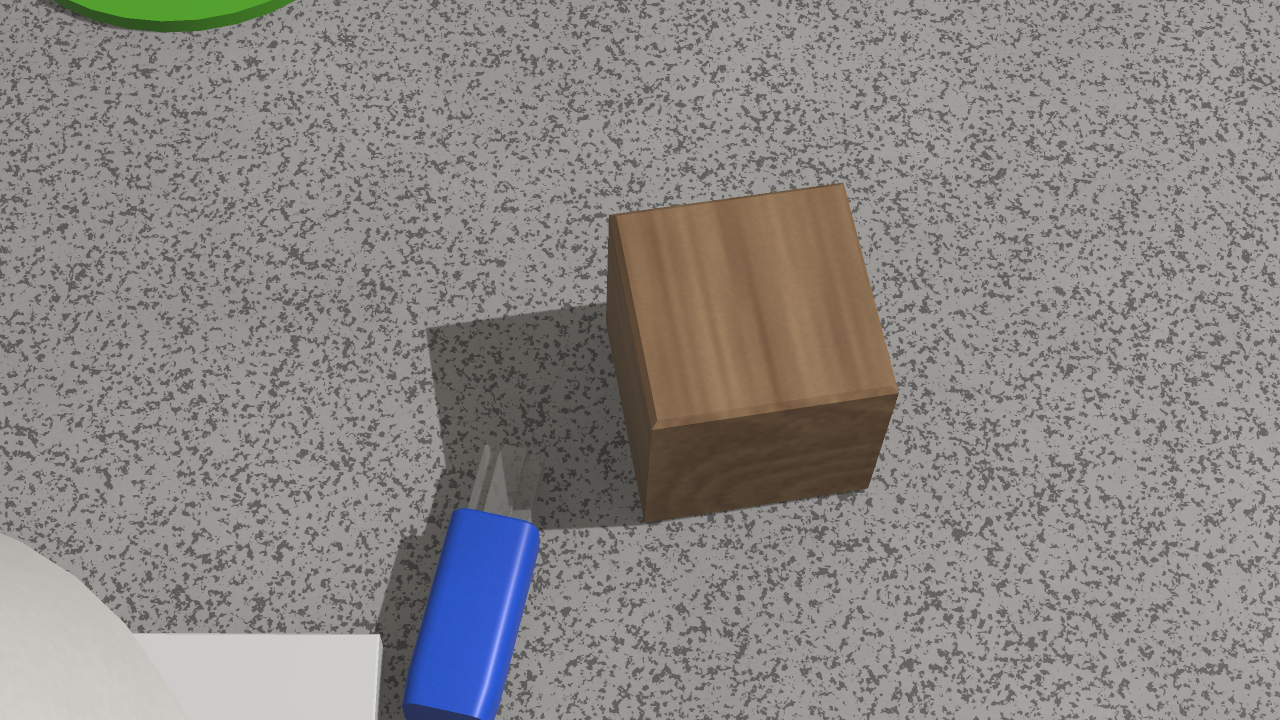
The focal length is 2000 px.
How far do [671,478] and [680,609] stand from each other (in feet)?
0.090

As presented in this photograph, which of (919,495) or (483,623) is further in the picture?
(919,495)

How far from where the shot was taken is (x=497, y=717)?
369 mm

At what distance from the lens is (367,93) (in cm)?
43.1

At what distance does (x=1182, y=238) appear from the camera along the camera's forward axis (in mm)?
420

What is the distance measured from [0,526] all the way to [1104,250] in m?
0.229

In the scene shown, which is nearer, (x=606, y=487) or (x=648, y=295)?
(x=648, y=295)

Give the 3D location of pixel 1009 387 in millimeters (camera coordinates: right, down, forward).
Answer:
(74, 6, 403)

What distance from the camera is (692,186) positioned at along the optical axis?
423mm

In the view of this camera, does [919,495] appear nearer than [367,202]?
Yes

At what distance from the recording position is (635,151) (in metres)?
0.426

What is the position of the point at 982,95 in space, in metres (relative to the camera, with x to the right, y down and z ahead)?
(0.074, -0.057, 0.435)

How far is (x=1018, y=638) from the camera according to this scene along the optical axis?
14.91 inches

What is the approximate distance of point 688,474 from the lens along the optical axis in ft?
1.210

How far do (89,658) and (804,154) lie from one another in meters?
0.280

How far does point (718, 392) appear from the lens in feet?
1.152

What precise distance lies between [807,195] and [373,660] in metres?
0.116
